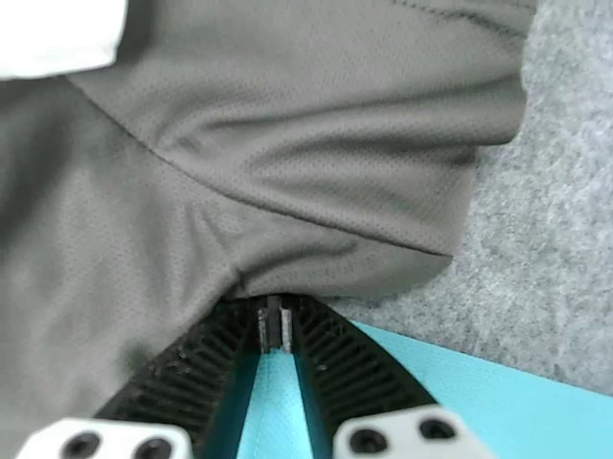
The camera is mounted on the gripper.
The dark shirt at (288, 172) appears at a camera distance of 13.2 centimeters.
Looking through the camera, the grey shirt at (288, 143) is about 13.0 centimeters away.
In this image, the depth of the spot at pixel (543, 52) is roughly 11.9 centimeters.
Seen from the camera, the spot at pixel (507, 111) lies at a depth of 13.2 centimeters.
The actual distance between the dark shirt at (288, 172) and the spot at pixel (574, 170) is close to 8.1 centimeters.
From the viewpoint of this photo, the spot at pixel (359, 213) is 13.5 centimeters away.
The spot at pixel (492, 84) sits 13.4 centimeters from the camera.
